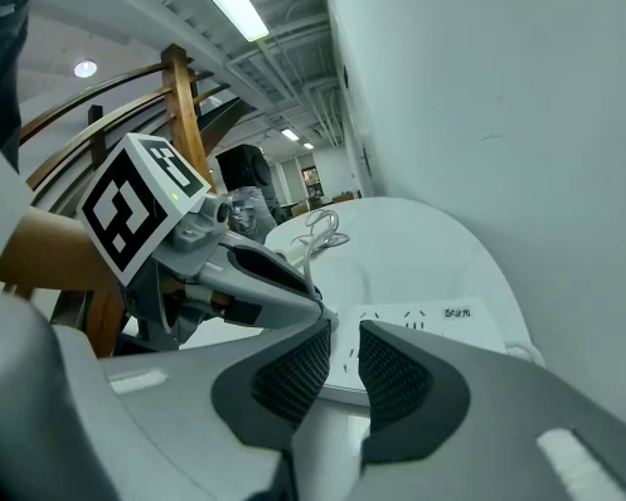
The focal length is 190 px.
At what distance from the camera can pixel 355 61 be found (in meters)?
0.719

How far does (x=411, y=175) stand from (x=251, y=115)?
324.8cm

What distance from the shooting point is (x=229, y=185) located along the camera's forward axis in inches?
100.30

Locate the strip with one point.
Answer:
(431,329)

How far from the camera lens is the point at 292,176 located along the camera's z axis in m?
3.745

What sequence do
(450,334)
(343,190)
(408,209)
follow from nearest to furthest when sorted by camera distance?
(450,334)
(408,209)
(343,190)

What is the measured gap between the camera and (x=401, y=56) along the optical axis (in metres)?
0.299

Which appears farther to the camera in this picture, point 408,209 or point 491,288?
point 408,209

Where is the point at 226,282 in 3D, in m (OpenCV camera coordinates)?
(-0.057, 0.021, 0.123)

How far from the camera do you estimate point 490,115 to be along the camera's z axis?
14.9cm

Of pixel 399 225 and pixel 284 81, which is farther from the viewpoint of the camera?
pixel 284 81

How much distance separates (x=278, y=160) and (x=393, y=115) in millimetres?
3356

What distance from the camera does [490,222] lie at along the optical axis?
23.0cm

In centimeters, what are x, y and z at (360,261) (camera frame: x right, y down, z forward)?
(8.7, 2.0, 33.9)

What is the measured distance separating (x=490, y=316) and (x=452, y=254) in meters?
0.162

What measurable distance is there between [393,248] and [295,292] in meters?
0.247

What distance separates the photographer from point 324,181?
3670 millimetres

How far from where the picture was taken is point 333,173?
355.5cm
